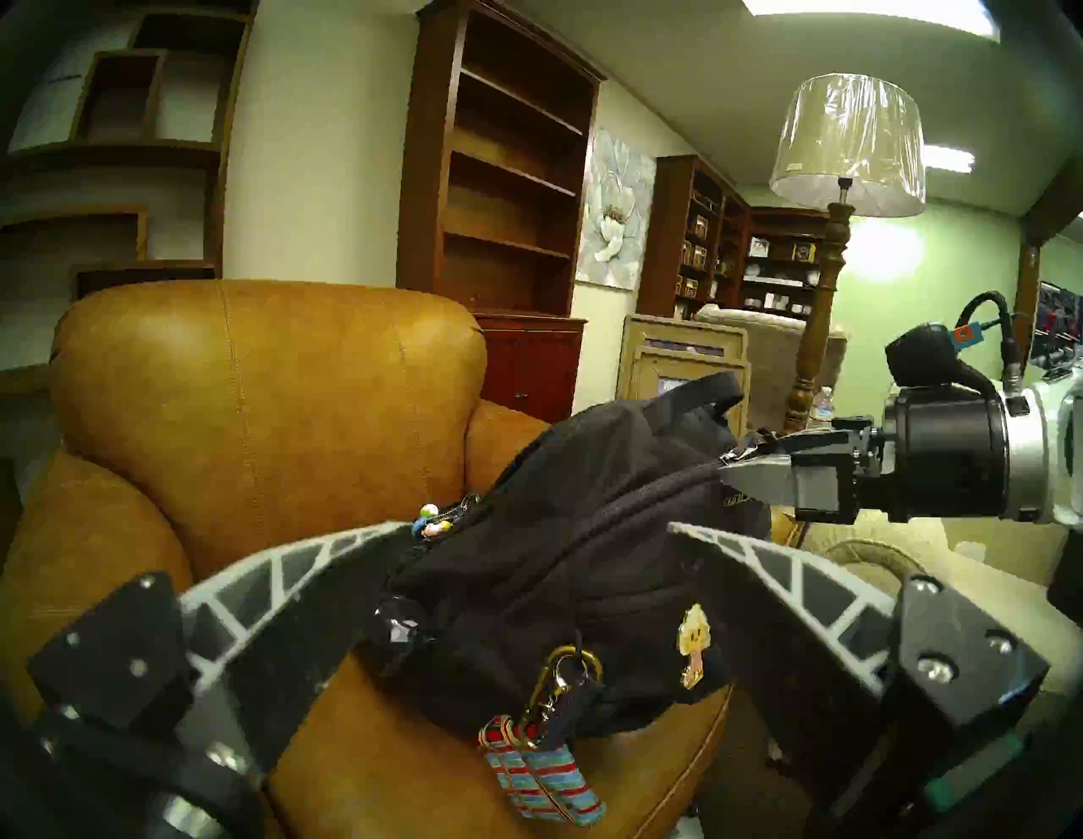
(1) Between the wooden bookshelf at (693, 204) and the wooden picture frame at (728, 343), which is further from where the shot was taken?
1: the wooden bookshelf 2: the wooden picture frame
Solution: 1
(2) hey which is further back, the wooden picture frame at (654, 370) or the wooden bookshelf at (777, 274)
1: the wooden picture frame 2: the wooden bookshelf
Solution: 2
